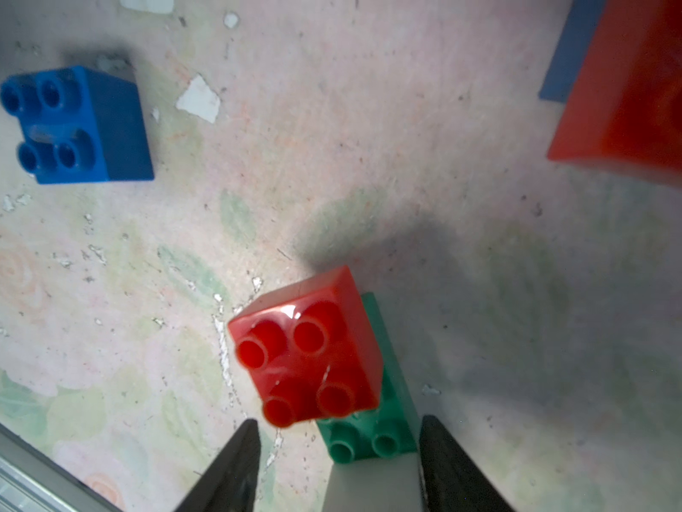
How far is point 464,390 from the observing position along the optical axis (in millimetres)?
107

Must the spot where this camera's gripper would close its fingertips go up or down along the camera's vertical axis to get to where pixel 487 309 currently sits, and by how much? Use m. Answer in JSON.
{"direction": "up", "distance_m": 0.036}

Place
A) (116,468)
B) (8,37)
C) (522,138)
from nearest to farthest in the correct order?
(522,138)
(8,37)
(116,468)

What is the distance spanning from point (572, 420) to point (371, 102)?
0.122m

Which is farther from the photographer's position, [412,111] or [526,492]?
[526,492]

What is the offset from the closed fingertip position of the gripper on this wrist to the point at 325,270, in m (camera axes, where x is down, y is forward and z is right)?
(-0.047, 0.012, -0.003)

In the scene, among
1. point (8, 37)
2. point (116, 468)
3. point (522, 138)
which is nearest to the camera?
point (522, 138)

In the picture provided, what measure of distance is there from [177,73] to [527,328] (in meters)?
0.145

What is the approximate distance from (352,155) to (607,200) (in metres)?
0.075

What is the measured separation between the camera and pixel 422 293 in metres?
0.102

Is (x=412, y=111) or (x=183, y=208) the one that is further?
(x=183, y=208)

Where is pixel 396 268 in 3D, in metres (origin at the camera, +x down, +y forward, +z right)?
(0.004, 0.101, 0.019)

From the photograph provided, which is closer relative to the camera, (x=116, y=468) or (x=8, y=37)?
(x=8, y=37)

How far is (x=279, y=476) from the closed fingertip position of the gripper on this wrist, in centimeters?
6.8

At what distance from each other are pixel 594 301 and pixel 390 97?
86 mm

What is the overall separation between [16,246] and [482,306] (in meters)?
0.209

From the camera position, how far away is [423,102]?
0.289 feet

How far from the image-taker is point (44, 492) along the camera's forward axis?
0.597 ft

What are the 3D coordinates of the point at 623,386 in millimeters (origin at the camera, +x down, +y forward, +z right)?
(40, 96, 92)

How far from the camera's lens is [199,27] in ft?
0.312

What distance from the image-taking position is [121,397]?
14.4 centimetres

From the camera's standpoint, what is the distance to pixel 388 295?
104 mm

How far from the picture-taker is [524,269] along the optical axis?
0.307ft

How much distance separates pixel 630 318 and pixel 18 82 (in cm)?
20.1

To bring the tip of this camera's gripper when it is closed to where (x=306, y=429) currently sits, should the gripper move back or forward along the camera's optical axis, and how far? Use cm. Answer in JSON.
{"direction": "forward", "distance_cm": 3.2}

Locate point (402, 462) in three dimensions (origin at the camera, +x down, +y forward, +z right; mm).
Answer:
(59, 88, 19)

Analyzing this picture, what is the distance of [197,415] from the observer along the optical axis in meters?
0.137
